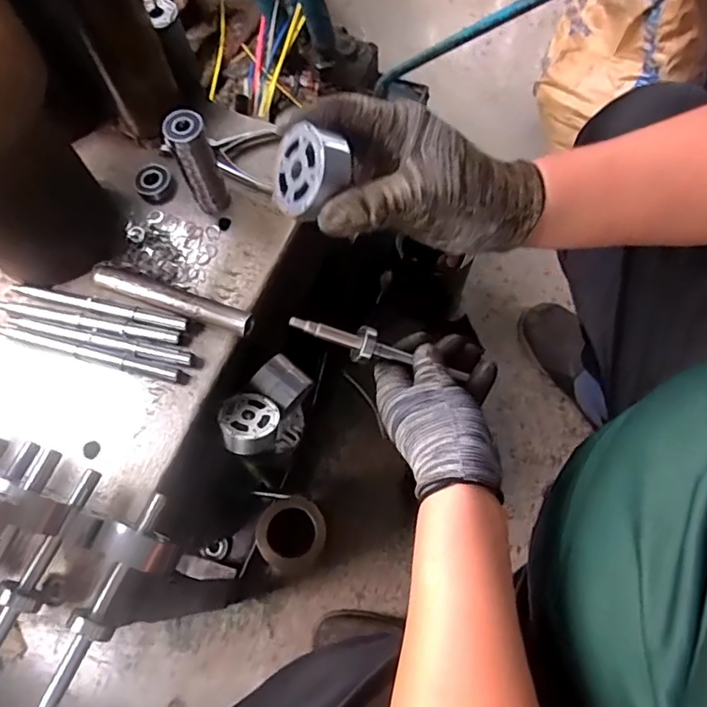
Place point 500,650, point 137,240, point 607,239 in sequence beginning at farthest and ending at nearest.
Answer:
1. point 137,240
2. point 607,239
3. point 500,650

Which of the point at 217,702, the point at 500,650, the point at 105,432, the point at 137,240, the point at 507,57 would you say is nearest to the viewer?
the point at 500,650

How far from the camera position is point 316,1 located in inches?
22.91

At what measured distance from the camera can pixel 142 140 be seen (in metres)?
0.552

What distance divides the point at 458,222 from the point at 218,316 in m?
0.215

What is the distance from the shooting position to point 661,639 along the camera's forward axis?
306 millimetres

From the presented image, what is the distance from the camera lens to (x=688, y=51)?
2.562 feet

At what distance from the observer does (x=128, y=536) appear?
0.379m

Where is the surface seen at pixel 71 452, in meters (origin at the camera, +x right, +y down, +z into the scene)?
(-0.222, 0.078, 0.445)

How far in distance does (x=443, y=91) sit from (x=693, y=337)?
744 mm

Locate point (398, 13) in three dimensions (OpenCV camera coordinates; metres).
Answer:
(0.095, -0.716, 1.202)

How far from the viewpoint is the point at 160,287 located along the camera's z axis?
471 mm

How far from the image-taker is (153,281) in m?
0.478

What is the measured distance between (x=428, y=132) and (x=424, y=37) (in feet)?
3.296

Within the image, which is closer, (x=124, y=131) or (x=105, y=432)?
(x=105, y=432)

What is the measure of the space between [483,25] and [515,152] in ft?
2.005

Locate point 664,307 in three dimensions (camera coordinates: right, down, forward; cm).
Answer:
(27.4, -4.0, 50.2)

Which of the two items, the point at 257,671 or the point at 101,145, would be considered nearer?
the point at 101,145

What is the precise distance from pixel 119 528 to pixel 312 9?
0.530 m

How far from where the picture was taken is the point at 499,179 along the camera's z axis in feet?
1.158

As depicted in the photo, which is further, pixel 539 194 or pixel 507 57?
pixel 507 57

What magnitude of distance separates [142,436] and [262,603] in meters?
0.457

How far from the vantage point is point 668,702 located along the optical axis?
0.295m
